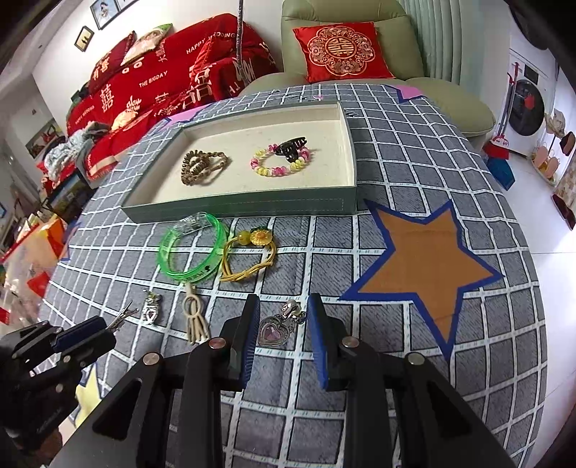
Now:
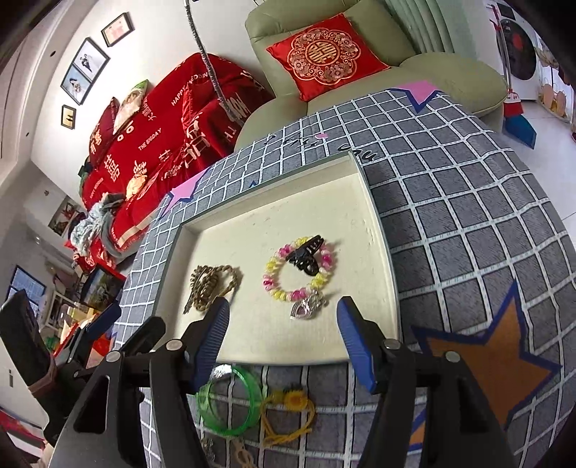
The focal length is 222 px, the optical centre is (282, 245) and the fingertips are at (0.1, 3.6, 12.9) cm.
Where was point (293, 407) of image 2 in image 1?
[257, 244]
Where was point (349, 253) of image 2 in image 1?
[323, 156]
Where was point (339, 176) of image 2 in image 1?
[326, 118]
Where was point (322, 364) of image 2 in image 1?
[289, 215]
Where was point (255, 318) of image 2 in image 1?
[235, 186]
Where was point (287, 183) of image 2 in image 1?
[284, 112]
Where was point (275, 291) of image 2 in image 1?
[259, 168]
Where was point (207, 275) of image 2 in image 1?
[201, 157]
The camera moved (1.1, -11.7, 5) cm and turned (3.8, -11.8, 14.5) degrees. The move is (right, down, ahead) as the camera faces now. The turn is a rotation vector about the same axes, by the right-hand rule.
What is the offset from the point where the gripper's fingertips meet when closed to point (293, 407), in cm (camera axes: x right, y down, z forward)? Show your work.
Match in image 1: (257, 244)
Lens distortion: too large to triangulate
Depth by eye ≈ 14.0 cm
Right of the camera ≈ 0.9 cm
Down from the camera ≈ 12.6 cm
From the fingertips = (right, down, depth) − fingertips = (0.9, 12.6, 14.0) − (0.1, 3.6, 12.9) = (0.8, 9.0, 1.1) cm
Would the fingertips close on that exact spot? no
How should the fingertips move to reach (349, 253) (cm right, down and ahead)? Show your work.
Match in image 1: (323, 156)
Lens distortion: too large to triangulate
Depth by eye ≈ 20.0 cm
Right of the camera ≈ 6.3 cm
Down from the camera ≈ 0.7 cm
From the fingertips = (right, down, depth) − fingertips = (6.3, 0.7, 20.0) − (0.1, 3.6, 12.9) = (6.2, -2.9, 7.1) cm
Would the fingertips close on that exact spot? no
